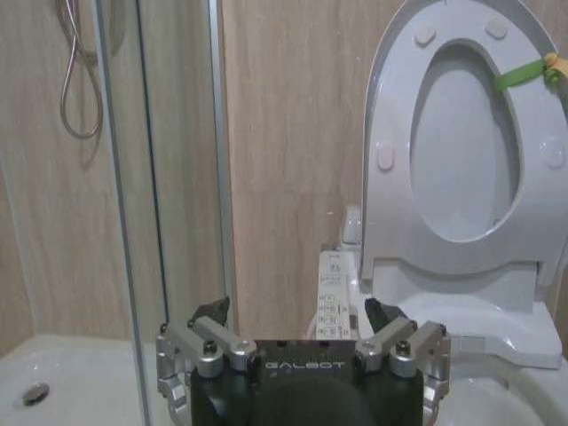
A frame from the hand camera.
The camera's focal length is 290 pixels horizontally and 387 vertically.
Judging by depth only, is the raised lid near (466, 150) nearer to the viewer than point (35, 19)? Yep.
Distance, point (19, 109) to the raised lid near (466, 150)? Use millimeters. Approximately 1446 millimeters.
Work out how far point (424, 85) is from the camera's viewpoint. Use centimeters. Approximately 61.6 centimeters.
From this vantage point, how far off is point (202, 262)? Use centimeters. Approximately 90.8 centimeters.
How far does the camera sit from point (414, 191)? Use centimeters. Approximately 63.9 centimeters.
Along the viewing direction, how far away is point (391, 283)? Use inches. Approximately 25.7 inches.
